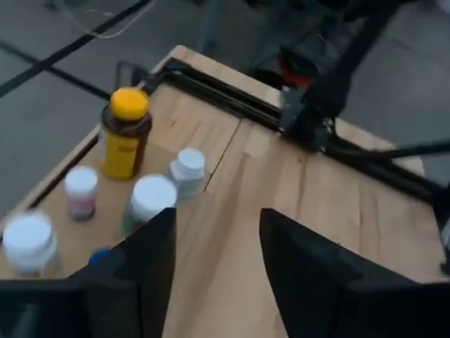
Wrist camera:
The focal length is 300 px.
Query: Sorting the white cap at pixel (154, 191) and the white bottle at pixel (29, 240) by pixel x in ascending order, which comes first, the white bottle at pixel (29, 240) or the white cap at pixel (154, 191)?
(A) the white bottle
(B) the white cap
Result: (A)
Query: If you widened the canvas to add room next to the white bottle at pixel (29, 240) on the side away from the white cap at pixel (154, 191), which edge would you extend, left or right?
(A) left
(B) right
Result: (A)
